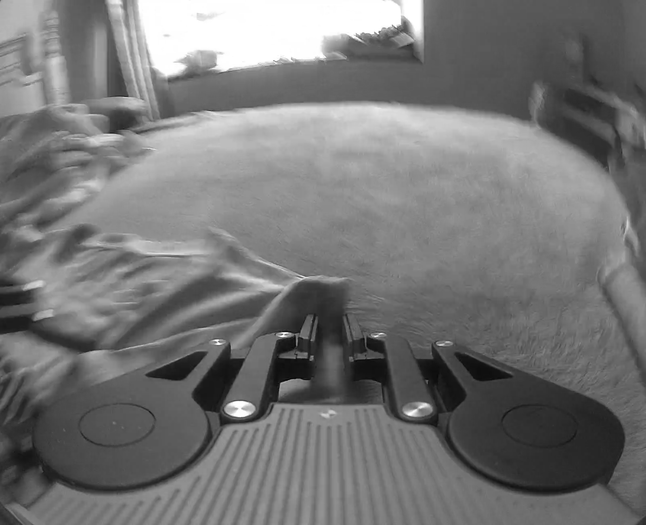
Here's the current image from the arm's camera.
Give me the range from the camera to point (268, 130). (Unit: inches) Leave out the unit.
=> 26.3
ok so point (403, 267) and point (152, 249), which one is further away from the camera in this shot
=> point (152, 249)
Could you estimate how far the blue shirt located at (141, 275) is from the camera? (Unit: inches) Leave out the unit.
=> 8.5
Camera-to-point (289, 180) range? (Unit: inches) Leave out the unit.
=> 14.9
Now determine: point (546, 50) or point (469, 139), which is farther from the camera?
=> point (546, 50)
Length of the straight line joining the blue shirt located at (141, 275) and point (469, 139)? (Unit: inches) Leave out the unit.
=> 21.0
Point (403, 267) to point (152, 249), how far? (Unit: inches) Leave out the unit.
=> 8.7
